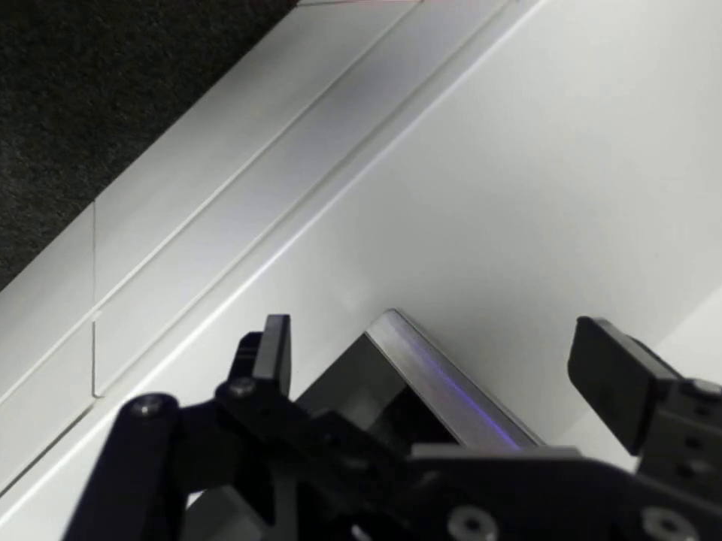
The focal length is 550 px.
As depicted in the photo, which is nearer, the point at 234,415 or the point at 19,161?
the point at 234,415

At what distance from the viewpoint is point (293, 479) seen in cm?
9.4

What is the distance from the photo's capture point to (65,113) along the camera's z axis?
1115mm

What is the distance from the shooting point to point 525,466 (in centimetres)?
9.9

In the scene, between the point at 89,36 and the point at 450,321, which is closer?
the point at 450,321

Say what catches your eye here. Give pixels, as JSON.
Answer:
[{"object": "microwave", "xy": [429, 376]}]

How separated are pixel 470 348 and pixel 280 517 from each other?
54.8 centimetres

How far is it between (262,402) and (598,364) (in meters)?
0.097

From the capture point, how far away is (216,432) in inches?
4.28

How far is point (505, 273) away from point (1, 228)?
3.509ft

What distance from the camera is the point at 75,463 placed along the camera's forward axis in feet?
1.653

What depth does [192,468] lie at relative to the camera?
0.109 metres

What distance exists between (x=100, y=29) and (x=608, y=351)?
3.977ft

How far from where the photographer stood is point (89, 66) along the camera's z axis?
3.612 ft

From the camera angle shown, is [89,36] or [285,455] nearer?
[285,455]

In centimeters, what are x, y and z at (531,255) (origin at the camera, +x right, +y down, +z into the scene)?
(18.7, -1.7, 61.6)

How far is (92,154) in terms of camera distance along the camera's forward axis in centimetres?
117.0

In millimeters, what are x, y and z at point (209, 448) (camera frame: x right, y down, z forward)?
(-30, 36, 109)
